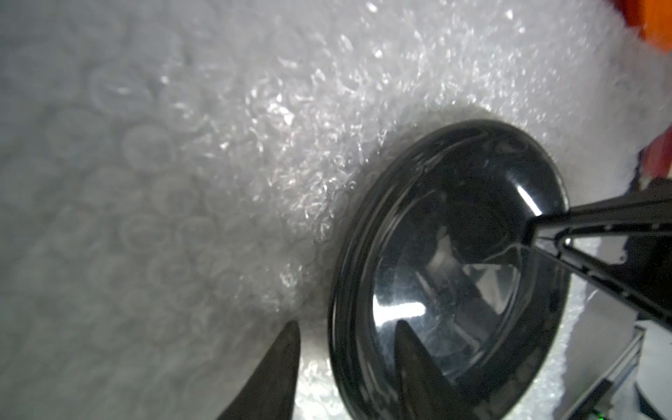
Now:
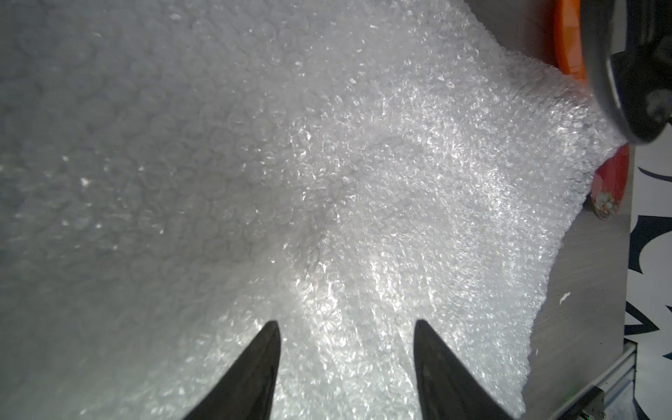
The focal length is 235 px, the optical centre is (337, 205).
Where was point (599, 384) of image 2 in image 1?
[608, 376]
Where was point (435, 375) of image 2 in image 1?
on the gripper
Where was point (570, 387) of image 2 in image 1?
[584, 384]
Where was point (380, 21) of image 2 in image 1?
out of view
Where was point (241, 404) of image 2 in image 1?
on the gripper
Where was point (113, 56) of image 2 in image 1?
out of view
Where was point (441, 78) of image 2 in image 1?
[501, 19]
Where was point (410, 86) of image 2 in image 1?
[459, 30]
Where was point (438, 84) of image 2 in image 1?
[497, 30]
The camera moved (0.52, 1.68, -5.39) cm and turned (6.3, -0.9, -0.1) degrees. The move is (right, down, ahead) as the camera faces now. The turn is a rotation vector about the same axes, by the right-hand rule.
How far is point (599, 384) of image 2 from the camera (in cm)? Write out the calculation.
Match in image 1: (608, 376)
Lens distortion: small, but non-square pixels can throw off triangulation
Estimated depth ≈ 41.3 cm
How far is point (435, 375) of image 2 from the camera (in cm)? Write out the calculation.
Match in image 1: it moves with the camera, so can't triangulate
Estimated depth ≈ 7.3 cm
